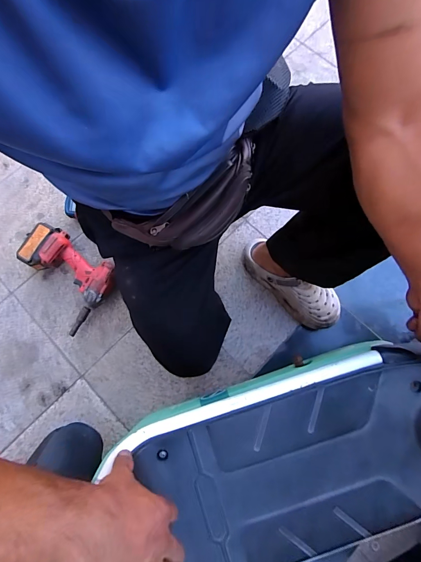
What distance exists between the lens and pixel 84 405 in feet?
2.49

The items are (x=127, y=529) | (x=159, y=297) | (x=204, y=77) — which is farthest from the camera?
(x=159, y=297)

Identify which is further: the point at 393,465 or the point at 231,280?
the point at 231,280

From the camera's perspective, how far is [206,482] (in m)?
0.45

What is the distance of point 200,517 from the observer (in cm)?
44.6

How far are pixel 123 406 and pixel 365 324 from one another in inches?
25.37

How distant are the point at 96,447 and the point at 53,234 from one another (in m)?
0.52

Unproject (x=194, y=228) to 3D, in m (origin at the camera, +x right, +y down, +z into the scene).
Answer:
(-0.025, -0.079, 0.460)

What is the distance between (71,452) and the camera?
0.53m

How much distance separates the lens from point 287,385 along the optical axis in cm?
48.2

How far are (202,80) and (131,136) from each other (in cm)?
7.2

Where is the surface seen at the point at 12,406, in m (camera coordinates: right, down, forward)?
(-0.489, 0.310, 0.747)

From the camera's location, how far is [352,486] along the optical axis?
18.43 inches

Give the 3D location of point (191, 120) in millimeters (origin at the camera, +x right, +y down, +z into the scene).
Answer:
(-17, -141, 266)

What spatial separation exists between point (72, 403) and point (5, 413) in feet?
0.53

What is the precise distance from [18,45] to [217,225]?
0.32 meters

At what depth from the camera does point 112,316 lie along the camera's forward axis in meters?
0.81

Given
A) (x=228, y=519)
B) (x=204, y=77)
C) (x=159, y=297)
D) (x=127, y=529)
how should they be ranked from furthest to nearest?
(x=159, y=297), (x=228, y=519), (x=127, y=529), (x=204, y=77)

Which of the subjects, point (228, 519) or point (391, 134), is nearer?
point (391, 134)

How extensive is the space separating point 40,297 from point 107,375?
11.06 inches

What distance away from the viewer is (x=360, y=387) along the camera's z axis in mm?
472

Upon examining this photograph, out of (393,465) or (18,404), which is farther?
(18,404)

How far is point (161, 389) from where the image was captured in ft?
2.55
